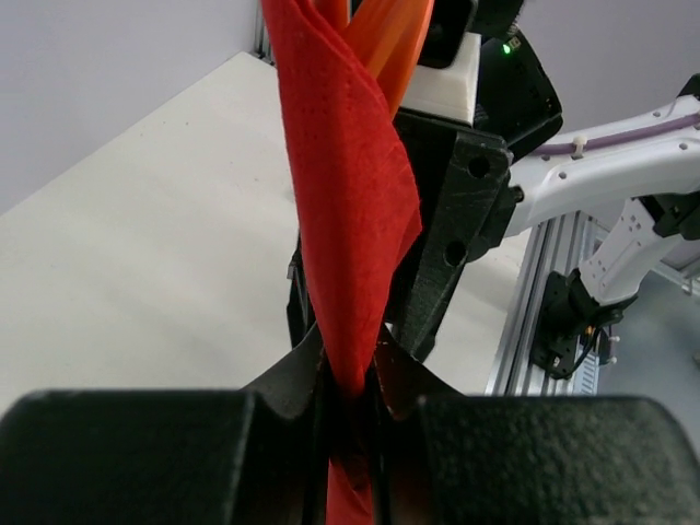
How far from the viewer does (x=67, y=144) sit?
605 mm

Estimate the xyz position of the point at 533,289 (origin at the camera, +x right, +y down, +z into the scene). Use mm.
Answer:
(317, 41, 752)

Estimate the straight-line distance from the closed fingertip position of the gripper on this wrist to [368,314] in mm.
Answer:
54

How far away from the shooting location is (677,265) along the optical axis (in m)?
0.849

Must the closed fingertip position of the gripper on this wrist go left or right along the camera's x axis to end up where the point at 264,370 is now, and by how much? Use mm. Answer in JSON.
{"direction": "left", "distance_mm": 114}

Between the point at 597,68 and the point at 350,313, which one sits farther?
the point at 597,68

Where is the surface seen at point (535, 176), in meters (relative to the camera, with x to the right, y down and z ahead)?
(0.137, -0.067, 0.320)

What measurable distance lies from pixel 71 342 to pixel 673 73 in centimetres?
94.4

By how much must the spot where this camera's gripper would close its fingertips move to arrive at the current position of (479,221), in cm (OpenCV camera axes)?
(5.1, -3.5, 1.7)

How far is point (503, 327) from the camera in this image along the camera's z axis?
692 mm

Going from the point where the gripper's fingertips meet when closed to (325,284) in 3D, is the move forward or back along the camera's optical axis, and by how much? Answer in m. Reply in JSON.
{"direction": "back", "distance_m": 0.056}

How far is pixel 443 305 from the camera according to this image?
6.65 inches

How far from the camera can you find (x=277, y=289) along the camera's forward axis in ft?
2.031

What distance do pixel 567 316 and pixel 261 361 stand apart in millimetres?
477

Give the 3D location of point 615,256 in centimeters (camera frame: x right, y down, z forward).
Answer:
(33.3, -1.2, 54.0)

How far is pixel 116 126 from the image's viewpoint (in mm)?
677

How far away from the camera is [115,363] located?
50.7 cm

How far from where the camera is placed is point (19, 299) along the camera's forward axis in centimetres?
51.7

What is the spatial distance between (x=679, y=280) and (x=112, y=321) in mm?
1013

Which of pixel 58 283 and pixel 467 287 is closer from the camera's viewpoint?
pixel 58 283

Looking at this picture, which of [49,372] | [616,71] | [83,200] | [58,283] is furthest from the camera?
[616,71]

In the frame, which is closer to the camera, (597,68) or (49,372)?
(49,372)

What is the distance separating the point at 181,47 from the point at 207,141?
0.535ft

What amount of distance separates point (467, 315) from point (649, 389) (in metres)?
0.330

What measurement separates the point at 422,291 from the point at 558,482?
5.31 inches

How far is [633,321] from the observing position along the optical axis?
0.773 metres

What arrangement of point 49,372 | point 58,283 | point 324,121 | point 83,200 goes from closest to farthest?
point 324,121
point 49,372
point 58,283
point 83,200
